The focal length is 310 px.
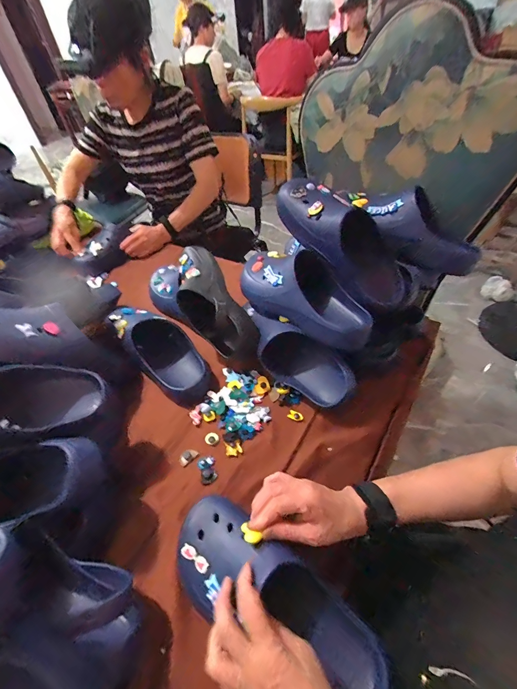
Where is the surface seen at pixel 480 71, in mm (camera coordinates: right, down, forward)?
(348, -428, 490)

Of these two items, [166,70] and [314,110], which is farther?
[166,70]

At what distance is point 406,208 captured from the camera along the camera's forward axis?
0.558 m

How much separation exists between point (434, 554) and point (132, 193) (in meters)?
2.011

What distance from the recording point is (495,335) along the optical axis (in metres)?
1.307

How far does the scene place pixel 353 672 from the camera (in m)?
0.293

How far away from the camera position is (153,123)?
3.183ft

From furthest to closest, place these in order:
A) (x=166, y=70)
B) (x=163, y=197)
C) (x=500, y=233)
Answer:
(x=166, y=70), (x=500, y=233), (x=163, y=197)

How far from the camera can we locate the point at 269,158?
228.8 centimetres

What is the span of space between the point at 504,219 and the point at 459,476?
5.673 ft

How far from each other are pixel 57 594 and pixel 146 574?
9.9 centimetres

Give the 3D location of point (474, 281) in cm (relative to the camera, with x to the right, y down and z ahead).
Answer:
(105.4, -30.9, 152.5)

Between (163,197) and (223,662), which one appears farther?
(163,197)

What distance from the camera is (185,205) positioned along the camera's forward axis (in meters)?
1.018

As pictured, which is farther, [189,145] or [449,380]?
[449,380]

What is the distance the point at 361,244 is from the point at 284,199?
0.158 meters

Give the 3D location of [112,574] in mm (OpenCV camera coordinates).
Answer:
(-185, 292, 397)

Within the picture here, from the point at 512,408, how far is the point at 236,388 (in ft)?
3.726

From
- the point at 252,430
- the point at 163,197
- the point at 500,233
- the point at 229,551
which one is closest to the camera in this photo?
the point at 229,551

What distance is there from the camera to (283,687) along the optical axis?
261 mm

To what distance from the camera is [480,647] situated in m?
0.295

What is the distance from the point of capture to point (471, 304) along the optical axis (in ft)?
5.186

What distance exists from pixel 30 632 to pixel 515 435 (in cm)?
140.1
